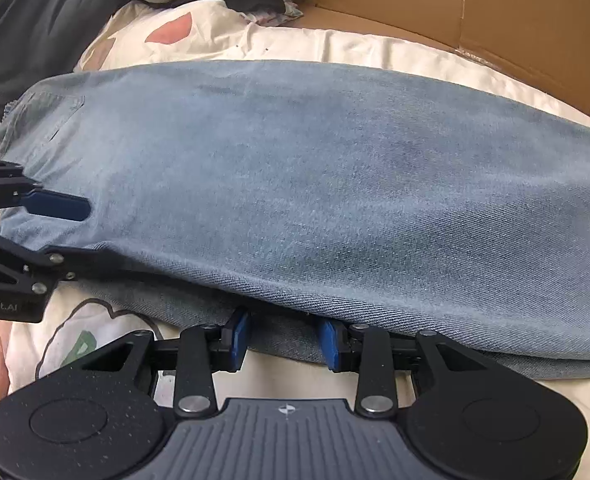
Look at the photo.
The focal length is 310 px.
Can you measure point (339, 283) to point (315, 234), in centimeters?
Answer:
Somewhere around 2.9 centimeters.
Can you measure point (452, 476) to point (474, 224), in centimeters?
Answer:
Somewhere around 13.7 centimeters.
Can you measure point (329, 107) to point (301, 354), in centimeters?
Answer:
Somewhere around 18.6 centimeters.
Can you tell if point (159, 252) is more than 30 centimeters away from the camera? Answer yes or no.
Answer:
no
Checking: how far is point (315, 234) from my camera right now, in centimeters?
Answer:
Maybe 15.6 centimeters.
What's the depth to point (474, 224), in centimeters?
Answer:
Roughly 14.4 centimeters.
